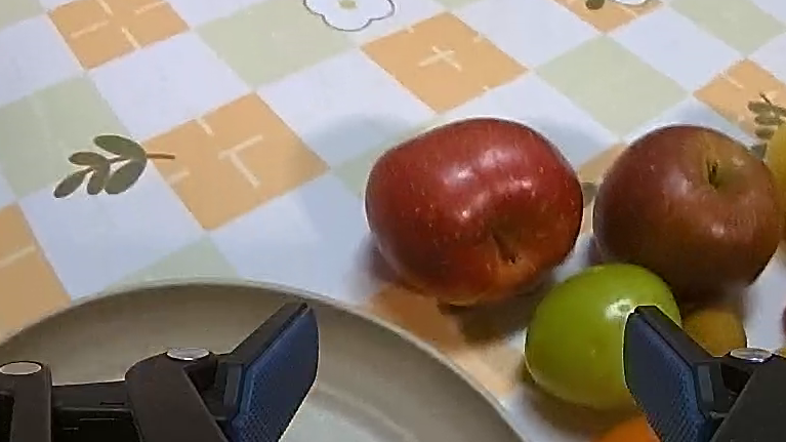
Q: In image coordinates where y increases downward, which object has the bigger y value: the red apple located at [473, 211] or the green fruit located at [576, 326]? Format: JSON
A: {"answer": "the green fruit"}
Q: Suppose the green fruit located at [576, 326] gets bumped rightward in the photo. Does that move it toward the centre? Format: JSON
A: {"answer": "no"}
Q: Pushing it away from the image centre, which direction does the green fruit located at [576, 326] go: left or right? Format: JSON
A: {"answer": "right"}
